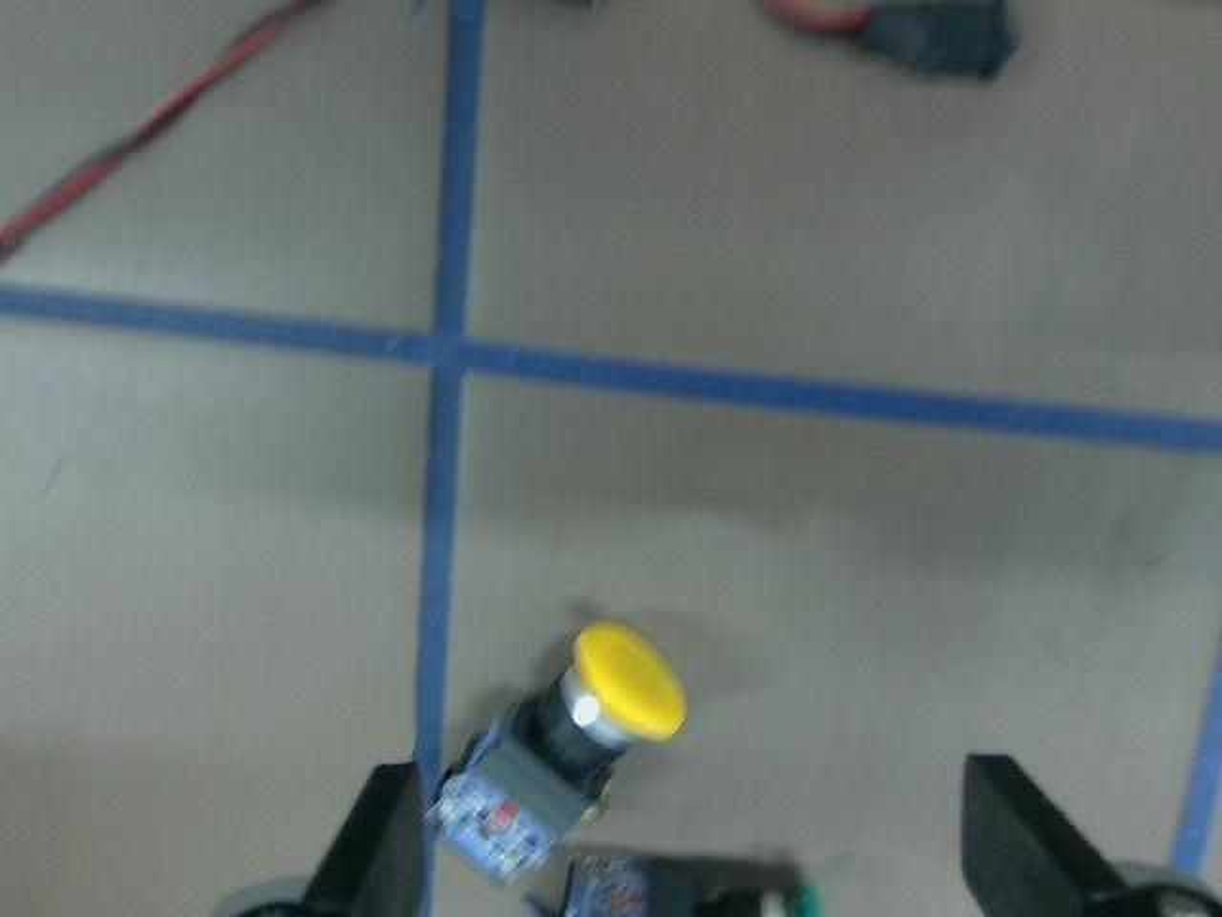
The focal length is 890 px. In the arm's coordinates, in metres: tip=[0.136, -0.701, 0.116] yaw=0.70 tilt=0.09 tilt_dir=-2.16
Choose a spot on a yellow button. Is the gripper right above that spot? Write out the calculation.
Yellow button: at (625, 673)
Going straight down, the gripper lands at: (692, 597)
Error right in the image ≈ -0.019 m
Error up in the image ≈ -0.016 m
Image right, in the arm's axes = (cos(yaw), sin(yaw)) = (cos(0.70), sin(0.70)) = (0.765, 0.644)
Image up, in the arm's axes = (-sin(yaw), cos(yaw)) = (-0.644, 0.765)
Move = error right × image right + error up × image up = -0.019 × (0.765, 0.644) + (-0.016) × (-0.644, 0.765) = (-0.004, -0.024) m
Target = tip + move = (0.136, -0.701) + (-0.004, -0.024) = (0.132, -0.725) m
Length of the move = √((-0.004)² + (-0.024)²) = 0.024 m
Lined up (within 0.02 m)? 0.024 ≥ 0.02, so no
